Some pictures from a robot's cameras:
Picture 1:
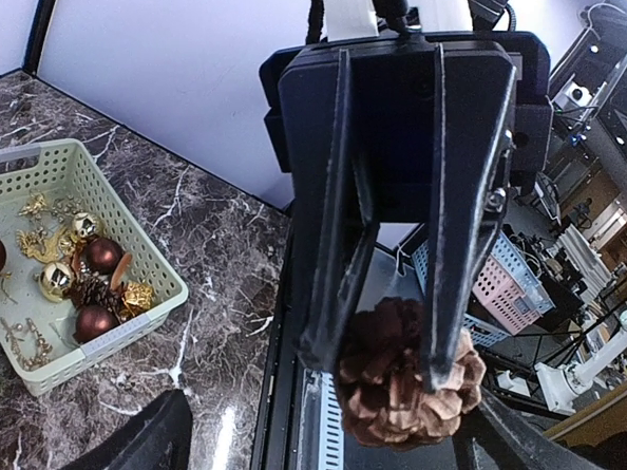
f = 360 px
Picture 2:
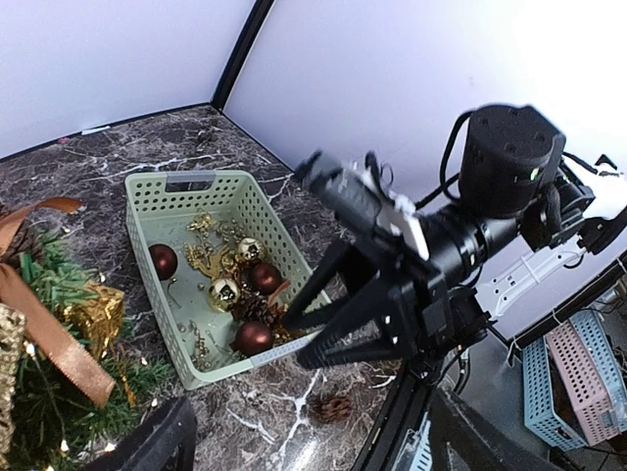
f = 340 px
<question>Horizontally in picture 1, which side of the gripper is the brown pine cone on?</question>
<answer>right</answer>
